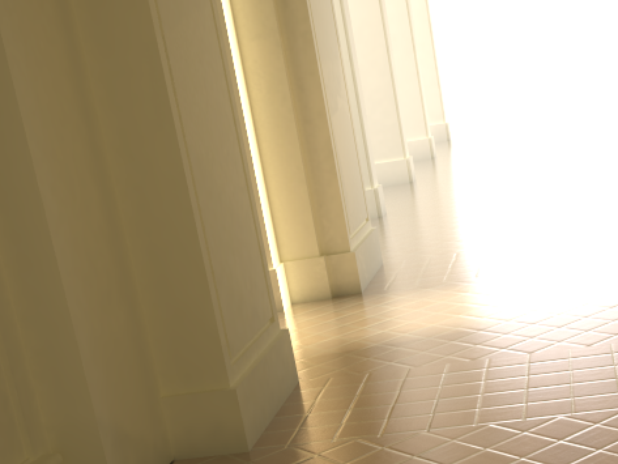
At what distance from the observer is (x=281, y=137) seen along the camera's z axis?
11360 millimetres

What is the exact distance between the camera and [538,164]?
19821 millimetres

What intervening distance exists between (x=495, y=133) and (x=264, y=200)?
16.8m

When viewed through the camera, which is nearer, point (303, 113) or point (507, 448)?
point (507, 448)

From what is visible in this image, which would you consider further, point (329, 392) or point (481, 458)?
point (329, 392)

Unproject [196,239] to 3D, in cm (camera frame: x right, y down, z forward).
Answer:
(-68, 6, 706)

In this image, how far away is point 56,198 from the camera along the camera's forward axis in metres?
6.31

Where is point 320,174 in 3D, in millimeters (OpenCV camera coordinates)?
(124, -553, 11447)

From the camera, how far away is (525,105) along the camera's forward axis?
35788 millimetres

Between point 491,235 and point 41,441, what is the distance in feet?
26.7

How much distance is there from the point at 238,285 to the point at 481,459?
220 centimetres

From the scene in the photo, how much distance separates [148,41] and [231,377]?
2.08m

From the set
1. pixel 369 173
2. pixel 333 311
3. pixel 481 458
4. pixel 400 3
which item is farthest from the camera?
pixel 400 3

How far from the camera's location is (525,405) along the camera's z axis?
7.06 metres

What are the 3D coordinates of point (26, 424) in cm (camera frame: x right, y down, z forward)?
(-151, 103, 618)

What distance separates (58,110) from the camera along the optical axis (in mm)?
6512

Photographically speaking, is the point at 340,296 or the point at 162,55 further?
the point at 340,296

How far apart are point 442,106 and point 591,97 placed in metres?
8.41

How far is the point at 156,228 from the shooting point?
7096 millimetres

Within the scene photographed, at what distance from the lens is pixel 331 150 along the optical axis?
37.4 ft

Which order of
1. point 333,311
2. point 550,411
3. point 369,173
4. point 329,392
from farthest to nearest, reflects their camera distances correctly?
1. point 369,173
2. point 333,311
3. point 329,392
4. point 550,411

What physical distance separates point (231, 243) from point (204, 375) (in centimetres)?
96

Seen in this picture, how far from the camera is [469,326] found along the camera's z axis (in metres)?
9.37
